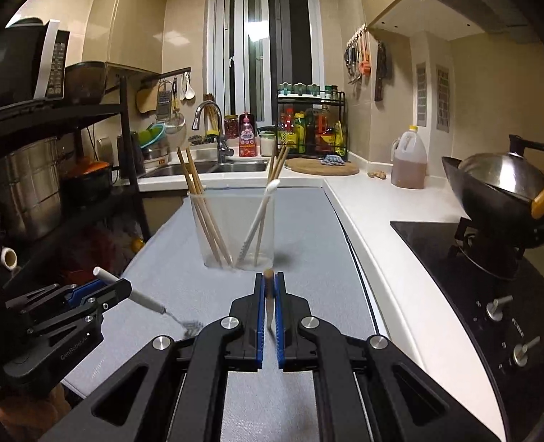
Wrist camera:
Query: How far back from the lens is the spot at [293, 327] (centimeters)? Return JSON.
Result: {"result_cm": 8.0}
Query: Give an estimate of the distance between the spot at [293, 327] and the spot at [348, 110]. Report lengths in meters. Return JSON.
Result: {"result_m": 1.279}
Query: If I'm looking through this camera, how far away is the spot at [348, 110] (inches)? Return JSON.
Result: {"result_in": 42.8}
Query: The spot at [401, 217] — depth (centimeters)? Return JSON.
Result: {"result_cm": 50.1}
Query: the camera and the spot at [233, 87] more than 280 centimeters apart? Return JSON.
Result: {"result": false}
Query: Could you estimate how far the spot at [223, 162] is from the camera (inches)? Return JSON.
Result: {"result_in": 49.9}
